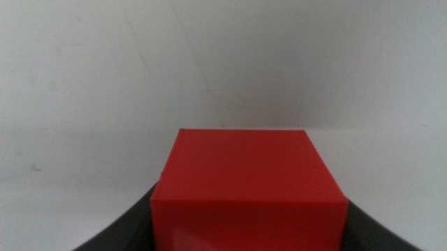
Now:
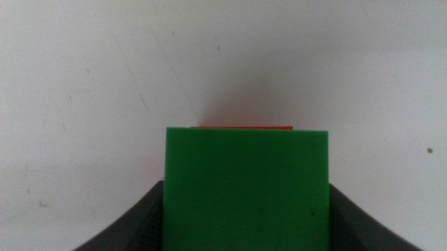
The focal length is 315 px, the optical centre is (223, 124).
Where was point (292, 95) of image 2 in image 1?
[324, 65]
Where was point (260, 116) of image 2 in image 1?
[282, 89]
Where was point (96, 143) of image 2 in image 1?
[91, 107]
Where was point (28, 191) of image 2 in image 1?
[19, 153]
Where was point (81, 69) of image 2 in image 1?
[69, 17]
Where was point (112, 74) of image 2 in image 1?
[107, 25]
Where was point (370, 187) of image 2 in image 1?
[399, 177]
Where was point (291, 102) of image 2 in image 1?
[322, 74]
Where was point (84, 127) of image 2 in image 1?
[76, 88]
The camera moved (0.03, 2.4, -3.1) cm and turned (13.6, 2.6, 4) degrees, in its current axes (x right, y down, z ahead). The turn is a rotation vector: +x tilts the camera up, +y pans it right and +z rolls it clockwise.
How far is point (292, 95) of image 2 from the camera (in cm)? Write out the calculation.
Same point in image 1: (324, 65)
Lens distortion: small
With the camera's turn undone = (324, 65) rotated by (-13.6, -2.6, -4) degrees = (305, 135)
Parallax in y = 135 - 95 = 40 px
Pixels from centre = 135 - 124 = 11 px
Depth = (focal length * move down - pixels from centre * move ahead) / parallax = (315 * 2.4 - 11 * (-3.1)) / 40 = (756 - (-34.1)) / 40 = 790.1 / 40 = 19.8 cm
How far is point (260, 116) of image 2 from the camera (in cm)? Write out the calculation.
Same point in image 1: (282, 89)
Lens distortion: small
With the camera's turn undone = (282, 89) rotated by (-13.6, -2.6, -4) degrees = (267, 161)
Parallax in y = 161 - 116 = 45 px
Pixels from centre = 161 - 124 = 37 px
Depth = (focal length * move down - pixels from centre * move ahead) / parallax = (315 * 2.4 - 37 * (-3.1)) / 45 = (756 - (-114.7)) / 45 = 870.7 / 45 = 19.3 cm
